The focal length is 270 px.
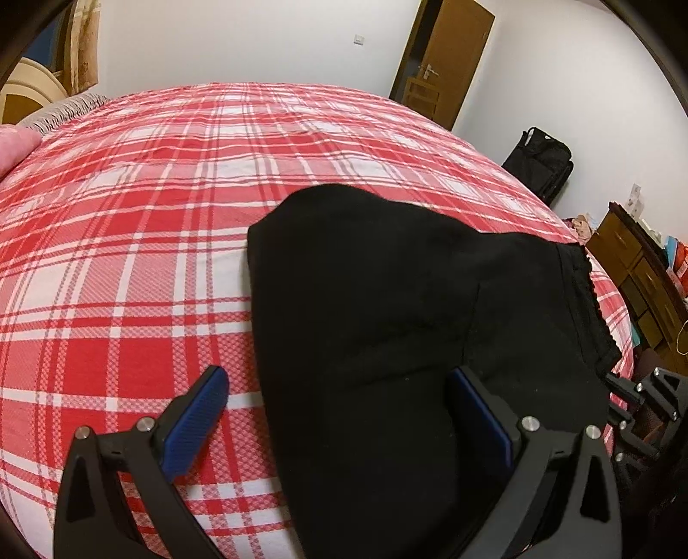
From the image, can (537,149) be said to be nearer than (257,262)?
No

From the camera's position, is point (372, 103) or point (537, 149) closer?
point (372, 103)

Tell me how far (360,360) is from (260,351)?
4.3 centimetres

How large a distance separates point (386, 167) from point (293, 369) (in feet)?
1.026

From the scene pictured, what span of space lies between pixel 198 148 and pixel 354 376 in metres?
0.339

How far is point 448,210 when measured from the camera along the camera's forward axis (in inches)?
11.06

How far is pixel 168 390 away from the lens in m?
0.100

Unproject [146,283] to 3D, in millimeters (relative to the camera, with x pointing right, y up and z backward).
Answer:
(-118, 6, -134)

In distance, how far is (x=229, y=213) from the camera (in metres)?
0.199

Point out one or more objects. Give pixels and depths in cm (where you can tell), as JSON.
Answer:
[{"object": "brown door", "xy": [443, 56]}, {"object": "black bag", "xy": [542, 158], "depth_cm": 139.3}, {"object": "wooden dresser", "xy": [640, 267]}, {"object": "pink quilt", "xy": [13, 145]}, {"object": "red plaid bed", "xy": [128, 214], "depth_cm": 16.7}]

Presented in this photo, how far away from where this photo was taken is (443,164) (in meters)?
0.429

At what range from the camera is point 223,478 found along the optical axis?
0.083m

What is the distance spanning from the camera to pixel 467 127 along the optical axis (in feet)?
7.023

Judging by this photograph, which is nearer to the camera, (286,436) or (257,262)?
(286,436)

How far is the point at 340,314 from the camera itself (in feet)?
0.362

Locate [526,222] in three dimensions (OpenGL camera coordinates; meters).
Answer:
(0.344, 0.128, -0.370)

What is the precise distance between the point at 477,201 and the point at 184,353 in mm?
410

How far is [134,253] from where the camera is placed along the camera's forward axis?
0.144 metres
